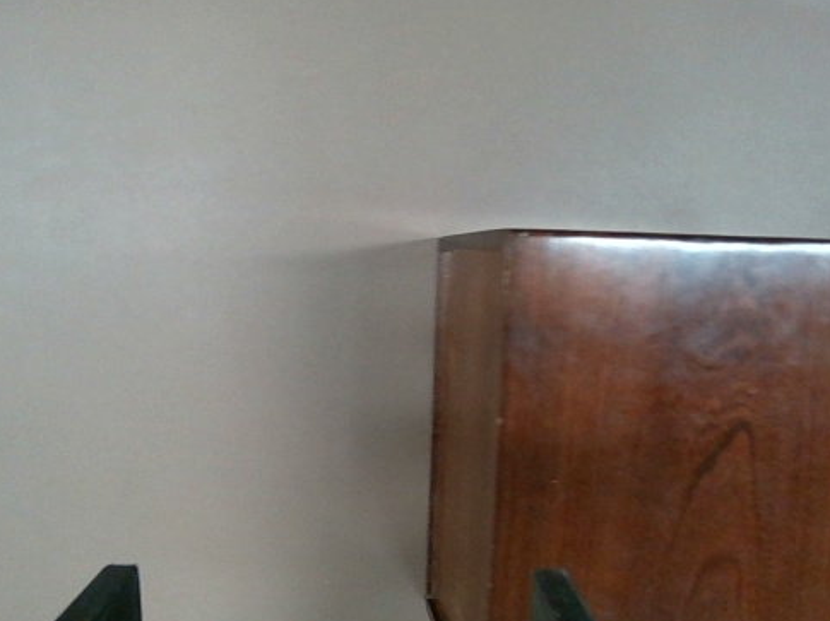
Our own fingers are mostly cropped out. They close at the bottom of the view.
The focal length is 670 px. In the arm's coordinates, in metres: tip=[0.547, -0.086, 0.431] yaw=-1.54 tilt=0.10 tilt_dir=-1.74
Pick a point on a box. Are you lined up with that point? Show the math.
Box: at (681, 483)
Going straight down, the gripper lands at: (319, 371)
Offset right in the picture ≈ 0.225 m
Offset up in the picture ≈ -0.051 m
Picture right, in the arm's axes = (cos(yaw), sin(yaw)) = (cos(-1.54), sin(-1.54)) = (0.031, -1.000)
Picture up, in the arm's axes = (-sin(yaw), cos(yaw)) = (1.000, 0.031)
Move = offset right × picture right + offset up × picture up = 0.225 × (0.031, -1.000) + (-0.051) × (1.000, 0.031) = (-0.044, -0.227) m
New position = tip + move = (0.547, -0.086) + (-0.044, -0.227) = (0.503, -0.313) m
Distance to move = √((-0.044)² + (-0.227)²) = 0.231 m
Lined up (within 0.02 m)? 0.231 ≥ 0.02, so no
